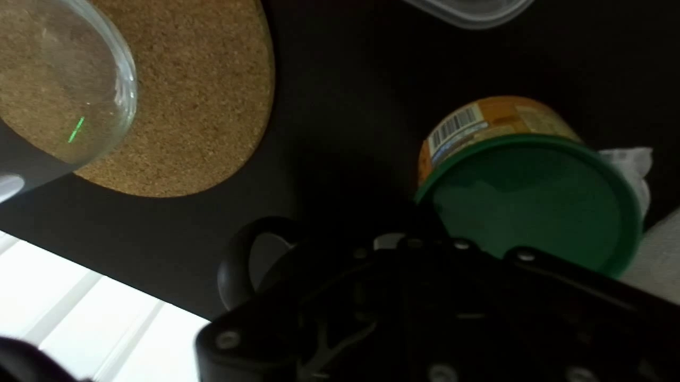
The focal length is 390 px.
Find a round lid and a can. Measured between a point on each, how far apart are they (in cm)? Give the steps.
Round lid: pixel (531, 197), depth ≈ 16.2 cm
Can: pixel (502, 118), depth ≈ 17.2 cm
Offset in the image plane ≈ 3.6 cm
Depth offset = 17.2 - 16.2 = 1.0 cm
Distance = √(offset in the image plane² + depth offset²) = √(3.6² + 1.0²) = 3.7 cm
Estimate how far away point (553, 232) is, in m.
0.169
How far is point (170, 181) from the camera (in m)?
0.252
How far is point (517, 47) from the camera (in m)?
0.190
